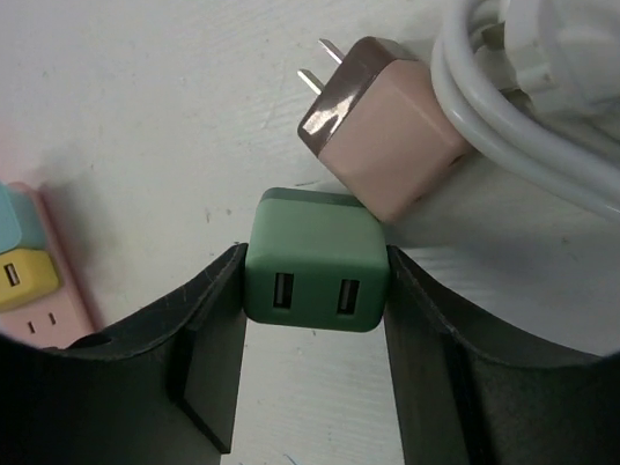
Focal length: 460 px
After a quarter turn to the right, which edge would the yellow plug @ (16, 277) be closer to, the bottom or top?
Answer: top
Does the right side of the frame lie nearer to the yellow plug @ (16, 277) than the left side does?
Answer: no
